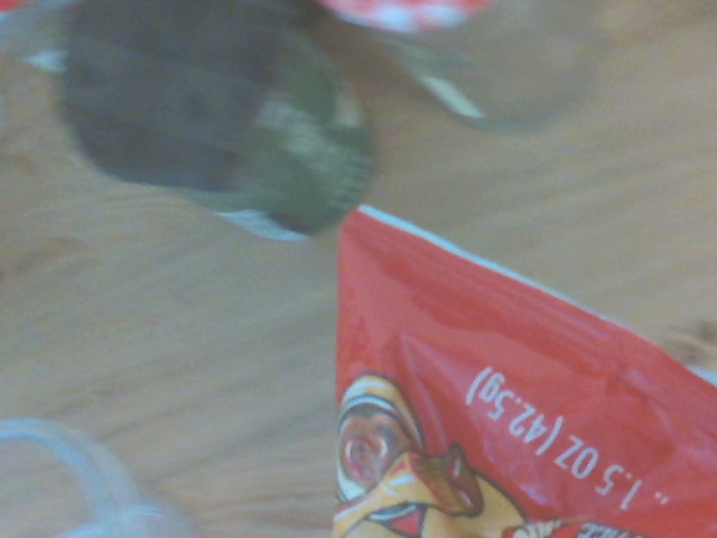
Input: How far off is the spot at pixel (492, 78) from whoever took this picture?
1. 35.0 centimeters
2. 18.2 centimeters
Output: 1
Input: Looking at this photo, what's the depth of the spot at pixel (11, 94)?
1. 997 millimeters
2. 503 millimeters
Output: 2
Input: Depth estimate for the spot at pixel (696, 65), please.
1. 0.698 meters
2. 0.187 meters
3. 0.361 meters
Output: 3
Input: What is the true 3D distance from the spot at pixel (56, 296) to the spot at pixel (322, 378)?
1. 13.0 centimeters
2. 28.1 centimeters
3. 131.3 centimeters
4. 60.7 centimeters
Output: 1
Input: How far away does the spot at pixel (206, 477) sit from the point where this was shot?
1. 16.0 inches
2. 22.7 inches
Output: 1
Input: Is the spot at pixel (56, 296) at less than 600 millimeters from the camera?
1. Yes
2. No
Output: 1
